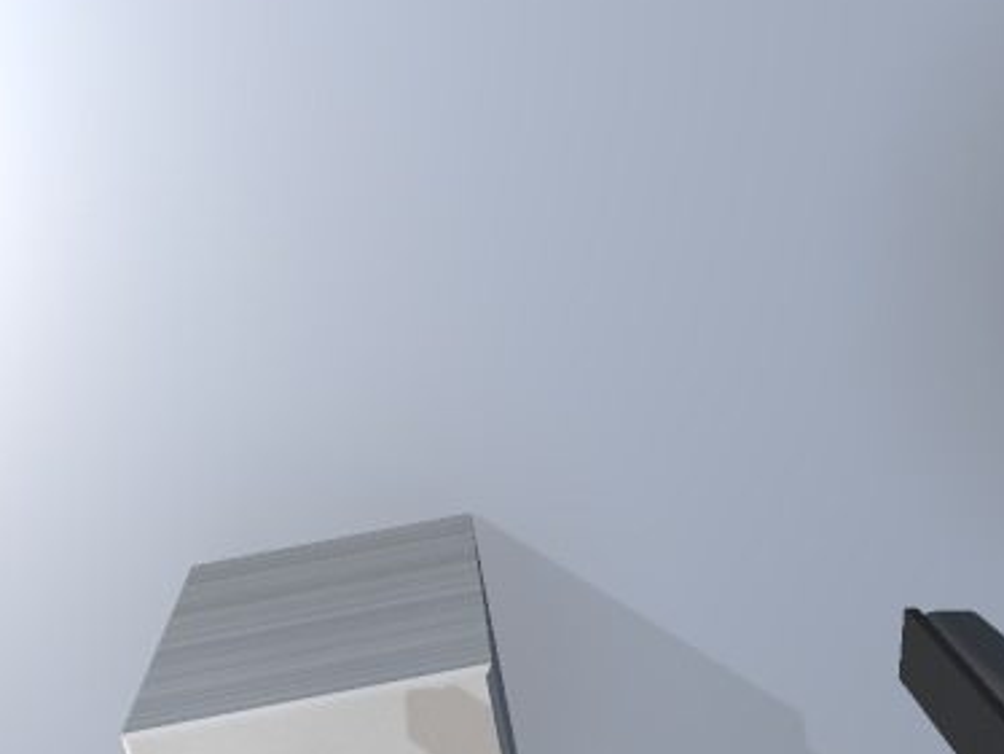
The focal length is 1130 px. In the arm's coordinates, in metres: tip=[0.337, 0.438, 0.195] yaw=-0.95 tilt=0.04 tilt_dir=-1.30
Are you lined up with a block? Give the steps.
Block: pixel (336, 752)
Spot straight below the gripper: (426, 376)
Error right in the image ≈ -0.017 m
Error up in the image ≈ -0.046 m
Image right, in the arm's axes = (cos(yaw), sin(yaw)) = (cos(-0.95), sin(-0.95)) = (0.582, -0.813)
Image up, in the arm's axes = (-sin(yaw), cos(yaw)) = (0.813, 0.582)
Move = error right × image right + error up × image up = -0.017 × (0.582, -0.813) + (-0.046) × (0.813, 0.582) = (-0.047, -0.013) m
Goal = tip + move = (0.337, 0.438) + (-0.047, -0.013) = (0.290, 0.425) m
Length of the move = √((-0.047)² + (-0.013)²) = 0.049 m
Lined up (within 0.02 m)? 0.049 ≥ 0.02, so no
